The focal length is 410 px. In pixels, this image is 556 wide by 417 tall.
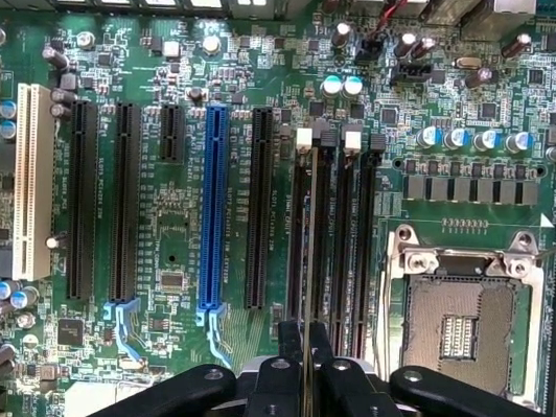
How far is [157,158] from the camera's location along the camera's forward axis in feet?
0.626

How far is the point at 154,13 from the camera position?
0.621 feet

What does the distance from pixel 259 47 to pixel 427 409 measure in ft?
0.527

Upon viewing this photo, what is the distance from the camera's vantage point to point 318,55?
19.1 centimetres

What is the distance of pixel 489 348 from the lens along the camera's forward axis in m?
0.191

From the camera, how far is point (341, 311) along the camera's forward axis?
0.189m

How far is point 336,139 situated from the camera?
17.6 cm

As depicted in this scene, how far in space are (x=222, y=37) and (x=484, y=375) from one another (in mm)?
200

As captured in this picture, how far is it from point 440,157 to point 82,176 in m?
0.163

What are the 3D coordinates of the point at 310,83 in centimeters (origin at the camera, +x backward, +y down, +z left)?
(-19.1, -5.8, -1.5)

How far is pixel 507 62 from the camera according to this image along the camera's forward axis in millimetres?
192

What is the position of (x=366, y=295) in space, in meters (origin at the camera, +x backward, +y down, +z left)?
(-0.187, 0.040, -0.040)

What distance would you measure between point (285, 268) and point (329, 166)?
0.167 ft

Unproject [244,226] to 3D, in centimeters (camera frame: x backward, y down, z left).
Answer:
(-19.2, 0.8, 1.6)

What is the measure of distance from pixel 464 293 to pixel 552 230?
5.1 centimetres

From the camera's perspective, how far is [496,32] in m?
0.184

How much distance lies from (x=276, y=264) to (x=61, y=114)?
117 mm

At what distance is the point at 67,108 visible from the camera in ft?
0.602
